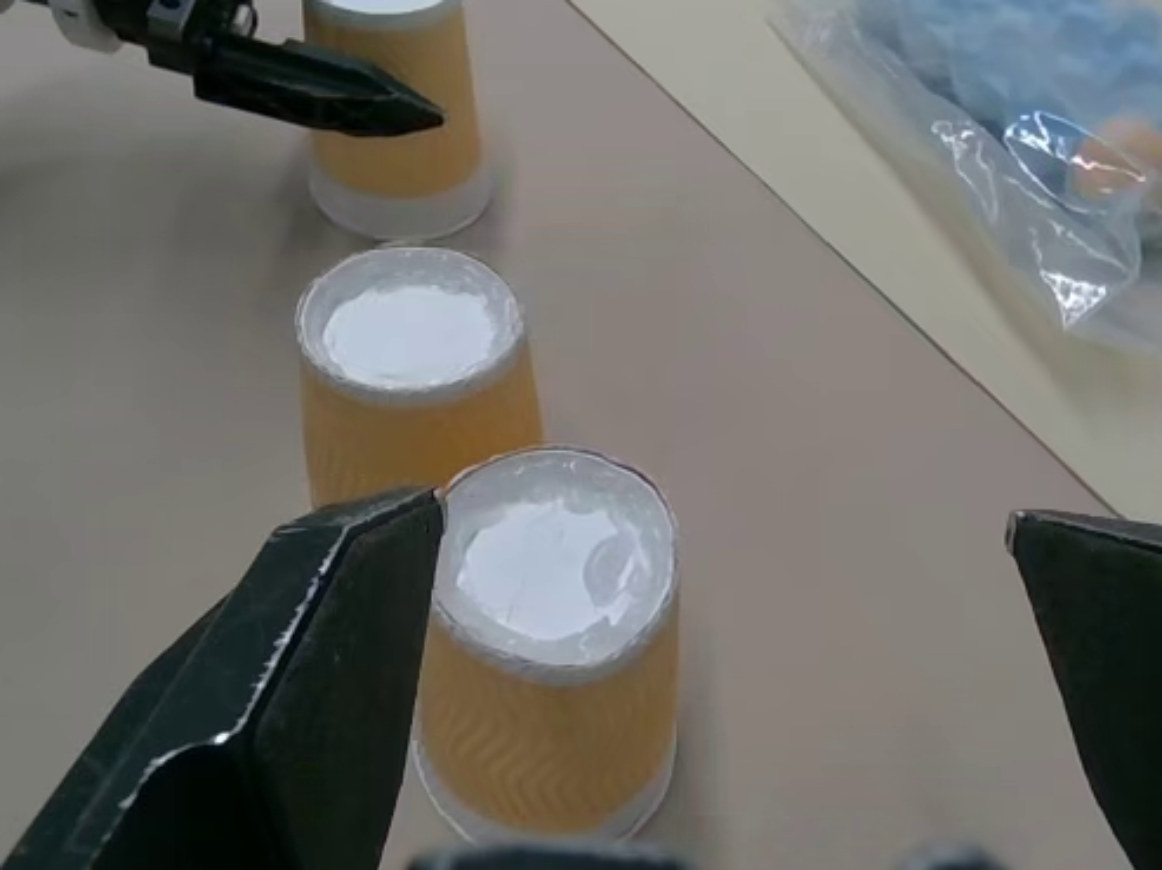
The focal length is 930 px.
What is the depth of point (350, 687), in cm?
7.2
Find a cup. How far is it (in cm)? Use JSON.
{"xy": [418, 371], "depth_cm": 21.5}
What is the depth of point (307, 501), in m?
0.289
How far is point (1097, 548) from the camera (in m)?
0.084
